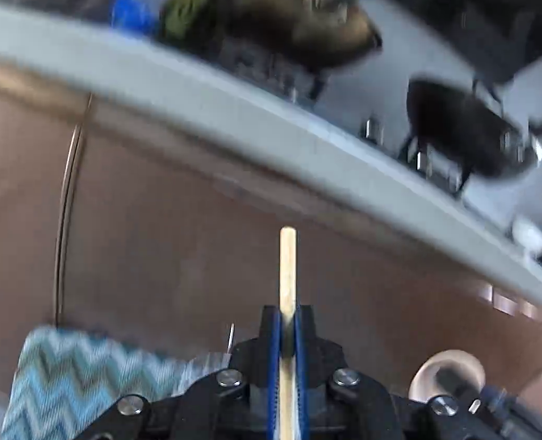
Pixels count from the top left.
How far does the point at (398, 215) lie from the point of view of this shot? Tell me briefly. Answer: From where the picture was taken, the point at (398, 215) is about 30.2 cm away.
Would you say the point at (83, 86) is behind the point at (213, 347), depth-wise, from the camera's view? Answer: No
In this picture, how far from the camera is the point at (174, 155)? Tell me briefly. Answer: The range from the camera to the point at (174, 155) is 26.2 cm.
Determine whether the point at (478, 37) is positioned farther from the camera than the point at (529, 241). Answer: No
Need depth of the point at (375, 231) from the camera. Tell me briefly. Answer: From the viewpoint of this photo, the point at (375, 231) is 31.5 cm away.
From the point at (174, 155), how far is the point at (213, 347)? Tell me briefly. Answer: Measured point to point, the point at (174, 155) and the point at (213, 347) are 24.7 cm apart.
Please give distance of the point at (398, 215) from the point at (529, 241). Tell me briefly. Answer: Measured point to point, the point at (398, 215) and the point at (529, 241) are 103.4 cm apart.
